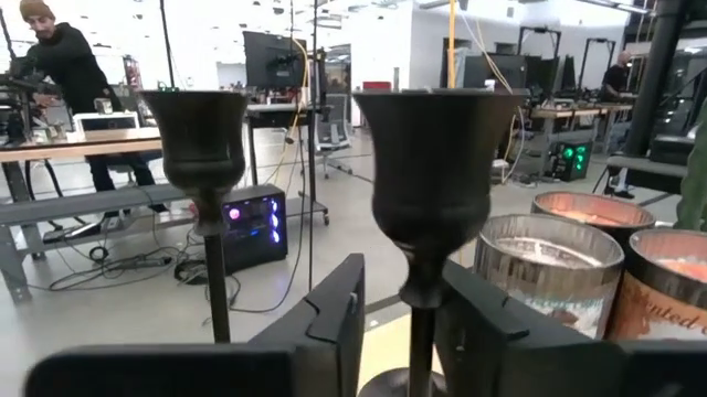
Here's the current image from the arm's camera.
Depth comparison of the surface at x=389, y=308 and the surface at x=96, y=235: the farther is the surface at x=96, y=235.
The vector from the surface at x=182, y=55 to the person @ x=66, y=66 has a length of 2.33 metres.
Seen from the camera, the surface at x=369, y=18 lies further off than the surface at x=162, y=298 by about 3.99 metres.
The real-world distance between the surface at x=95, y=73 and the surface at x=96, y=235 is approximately 1.05 metres.
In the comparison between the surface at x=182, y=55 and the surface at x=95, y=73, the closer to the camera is the surface at x=95, y=73.
